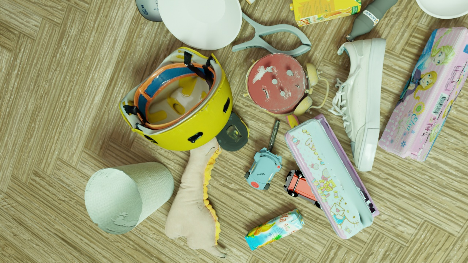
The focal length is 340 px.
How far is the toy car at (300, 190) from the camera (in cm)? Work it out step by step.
Edges: (297, 169), (318, 207)
Physical size ≈ 8.7 cm
Apparent size = sqrt((318 - 297)^2 + (207 - 169)^2) = 43 px
Depth = focal length * physical size / apparent size = 340 * 8.7 / 43 = 68.8 cm
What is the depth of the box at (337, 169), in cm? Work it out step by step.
Edges: (300, 124), (361, 230)
Physical size ≈ 22.3 cm
Apparent size = sqrt((361 - 300)^2 + (230 - 124)^2) = 122 px
Depth = focal length * physical size / apparent size = 340 * 22.3 / 122 = 62.1 cm
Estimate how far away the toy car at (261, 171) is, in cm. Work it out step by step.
Edges: (272, 153), (253, 187)
Physical size ≈ 8.0 cm
Apparent size = sqrt((272 - 253)^2 + (187 - 153)^2) = 39 px
Depth = focal length * physical size / apparent size = 340 * 8.0 / 39 = 69.7 cm
